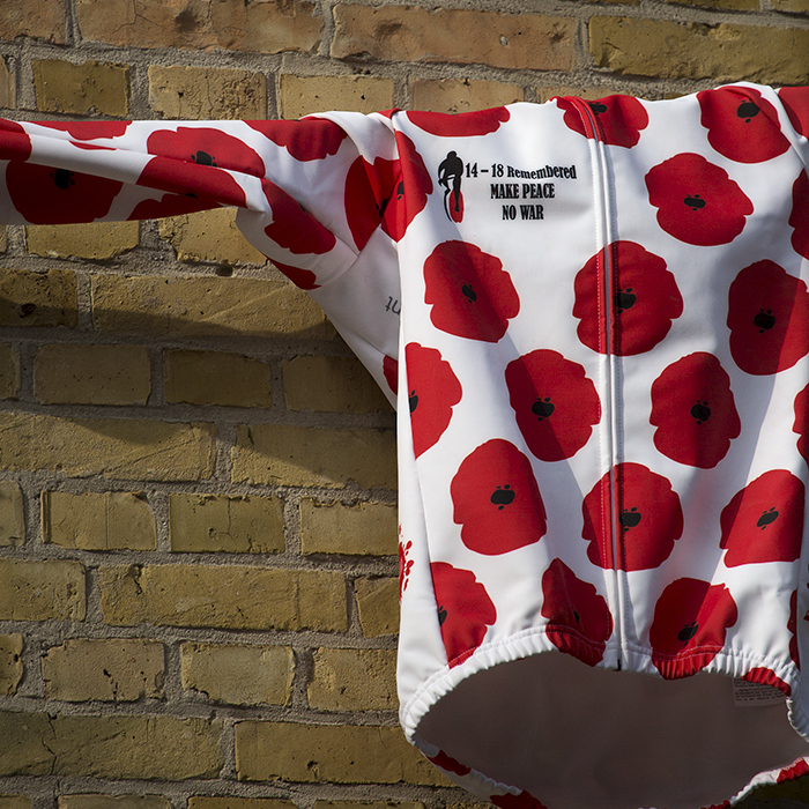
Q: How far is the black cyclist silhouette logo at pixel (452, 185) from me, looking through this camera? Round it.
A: ~101 centimeters
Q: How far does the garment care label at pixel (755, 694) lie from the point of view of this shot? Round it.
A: ~102 centimeters
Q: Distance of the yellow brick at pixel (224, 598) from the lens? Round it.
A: ~111 centimeters
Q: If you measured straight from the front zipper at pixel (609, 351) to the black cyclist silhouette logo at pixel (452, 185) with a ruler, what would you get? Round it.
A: ~20 centimeters
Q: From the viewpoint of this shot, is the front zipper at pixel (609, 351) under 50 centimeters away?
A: no
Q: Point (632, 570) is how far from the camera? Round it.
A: ~95 centimeters
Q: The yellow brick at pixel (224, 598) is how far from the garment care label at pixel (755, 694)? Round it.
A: ~49 centimeters
